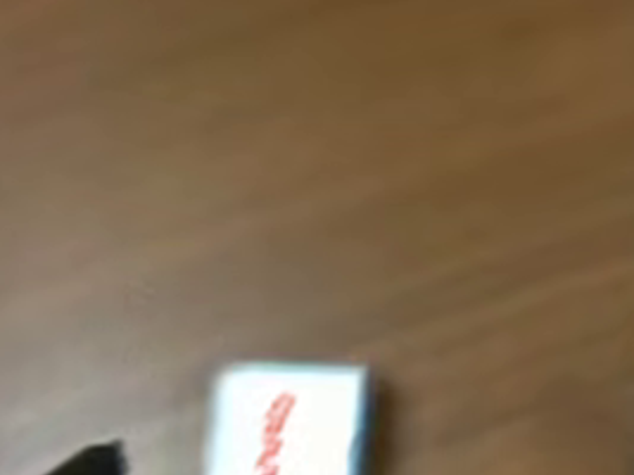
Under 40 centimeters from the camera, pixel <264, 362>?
Yep
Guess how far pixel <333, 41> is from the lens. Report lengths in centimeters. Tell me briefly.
The estimated depth of pixel <333, 41> from the camera is 32.7 centimeters.
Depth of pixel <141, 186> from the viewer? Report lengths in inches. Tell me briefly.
Pixel <141, 186> lies at roughly 12.7 inches from the camera.
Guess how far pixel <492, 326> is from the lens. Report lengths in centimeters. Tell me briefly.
In camera coordinates, pixel <492, 326> has a depth of 27.6 centimeters.
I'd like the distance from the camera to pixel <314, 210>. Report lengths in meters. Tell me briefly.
Looking through the camera, pixel <314, 210> is about 0.304 meters away.
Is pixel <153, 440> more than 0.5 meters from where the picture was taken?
Nope
